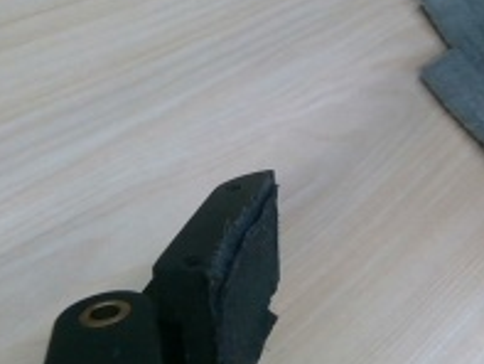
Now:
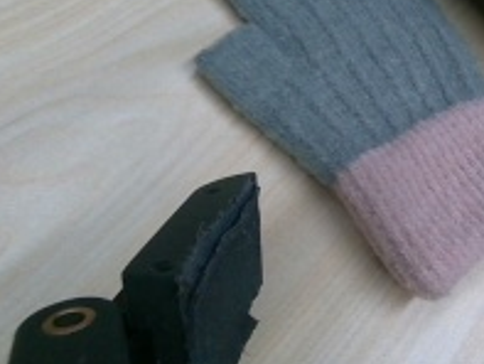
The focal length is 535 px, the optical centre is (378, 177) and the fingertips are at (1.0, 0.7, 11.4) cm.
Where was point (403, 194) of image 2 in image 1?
out of view
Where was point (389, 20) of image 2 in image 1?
out of view
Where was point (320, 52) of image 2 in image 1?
out of view
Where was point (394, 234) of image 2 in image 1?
out of view
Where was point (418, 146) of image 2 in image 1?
out of view
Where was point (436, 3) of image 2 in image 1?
out of view
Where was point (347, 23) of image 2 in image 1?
out of view
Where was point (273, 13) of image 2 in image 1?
[470, 43]
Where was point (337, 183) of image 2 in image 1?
out of view
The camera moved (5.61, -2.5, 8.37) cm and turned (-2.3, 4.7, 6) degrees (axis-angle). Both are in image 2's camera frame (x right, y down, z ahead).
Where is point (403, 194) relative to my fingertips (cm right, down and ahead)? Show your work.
Same point in image 1: out of view, so can't triangulate
Depth ≈ 17.9 cm
Right of the camera = (x − centre x) × depth ÷ focal length = (403 − 378) × 17.9 ÷ 535 = 0.8 cm
Down from the camera = (y − centre y) × depth ÷ focal length = (194 − 177) × 17.9 ÷ 535 = 0.6 cm
From the fingertips = (right, down, depth) − fingertips = (0.8, 0.6, 17.9) − (1.0, 0.7, 11.4) = (-0.2, -0.1, 6.5) cm
Between the fingers? no
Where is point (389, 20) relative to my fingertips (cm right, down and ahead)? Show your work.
Same point in image 1: out of view, so can't triangulate
Depth ≈ 21.6 cm
Right of the camera = (x − centre x) × depth ÷ focal length = (389 − 378) × 21.6 ÷ 535 = 0.4 cm
Down from the camera = (y − centre y) × depth ÷ focal length = (20 − 177) × 21.6 ÷ 535 = -6.3 cm
From the fingertips = (right, down, depth) − fingertips = (0.4, -6.3, 21.6) − (1.0, 0.7, 11.4) = (-0.6, -7.0, 10.2) cm
Between the fingers? no
